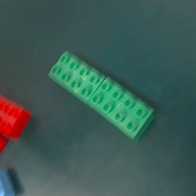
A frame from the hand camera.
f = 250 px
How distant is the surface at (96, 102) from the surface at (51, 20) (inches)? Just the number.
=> 6.0
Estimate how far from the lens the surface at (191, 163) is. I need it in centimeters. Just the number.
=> 24.4
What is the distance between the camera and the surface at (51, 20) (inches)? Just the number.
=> 14.3
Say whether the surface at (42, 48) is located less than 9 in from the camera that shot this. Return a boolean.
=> False
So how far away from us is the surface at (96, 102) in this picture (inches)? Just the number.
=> 10.9
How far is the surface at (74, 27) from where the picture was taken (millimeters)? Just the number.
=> 347
